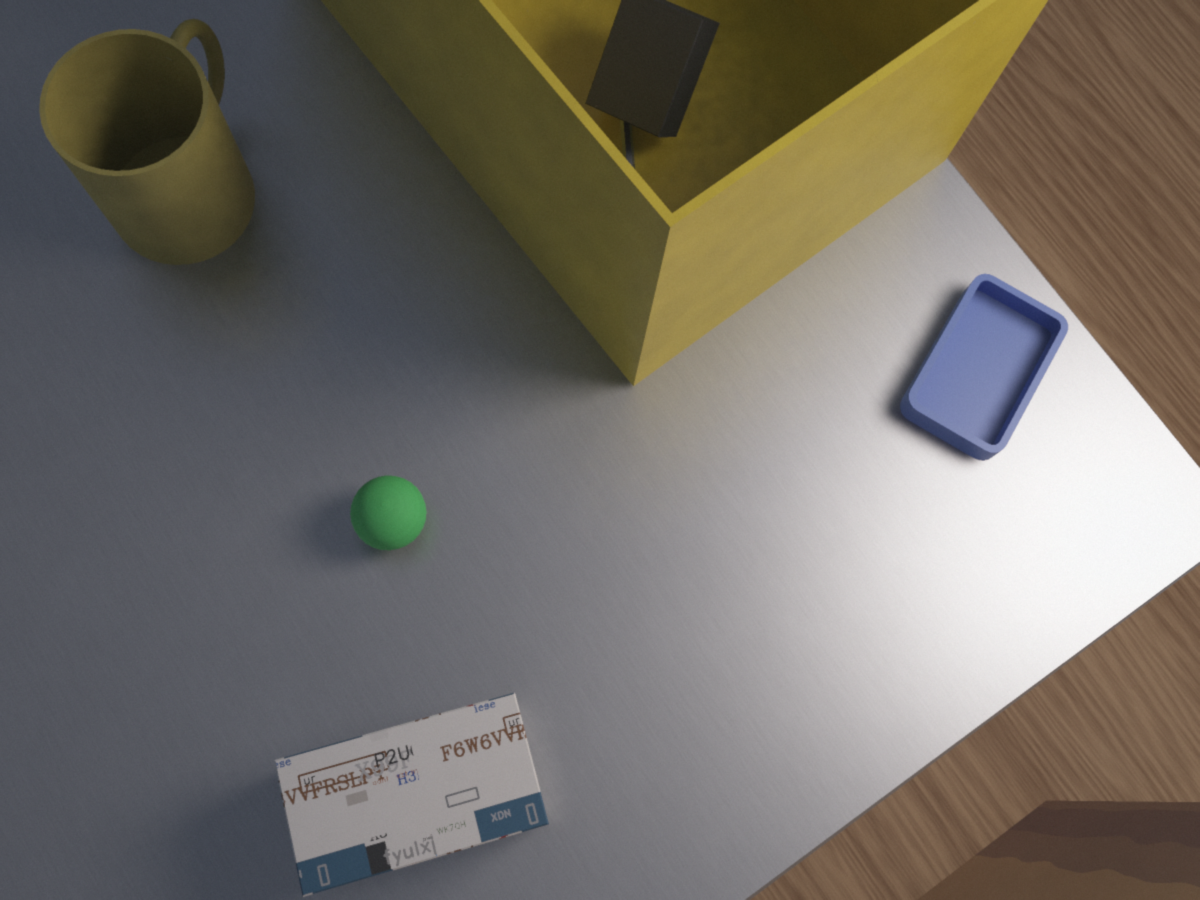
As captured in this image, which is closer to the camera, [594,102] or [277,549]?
[277,549]

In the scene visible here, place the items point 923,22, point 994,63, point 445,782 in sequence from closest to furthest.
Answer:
point 445,782 < point 994,63 < point 923,22

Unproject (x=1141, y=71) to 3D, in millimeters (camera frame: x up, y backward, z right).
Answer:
(491, -1600, 703)

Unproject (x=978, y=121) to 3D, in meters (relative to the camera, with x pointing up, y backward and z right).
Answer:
(0.418, -1.568, 0.482)

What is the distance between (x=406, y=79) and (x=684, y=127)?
0.180m

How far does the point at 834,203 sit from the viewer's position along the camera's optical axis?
70.5 cm

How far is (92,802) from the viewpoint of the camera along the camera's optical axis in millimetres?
675

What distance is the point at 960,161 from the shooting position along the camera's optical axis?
61.08 inches

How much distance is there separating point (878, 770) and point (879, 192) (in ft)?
1.133

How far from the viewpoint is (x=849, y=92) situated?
0.566m

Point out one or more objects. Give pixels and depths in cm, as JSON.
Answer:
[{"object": "ball", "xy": [388, 512], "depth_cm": 68.3}]

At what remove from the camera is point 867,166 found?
68.4 centimetres

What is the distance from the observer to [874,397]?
2.494 ft

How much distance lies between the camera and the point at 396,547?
0.697m

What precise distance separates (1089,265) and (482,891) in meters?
1.178

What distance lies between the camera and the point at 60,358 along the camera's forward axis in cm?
74.2

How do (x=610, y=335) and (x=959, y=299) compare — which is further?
(x=959, y=299)

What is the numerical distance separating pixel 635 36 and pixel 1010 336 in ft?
0.976
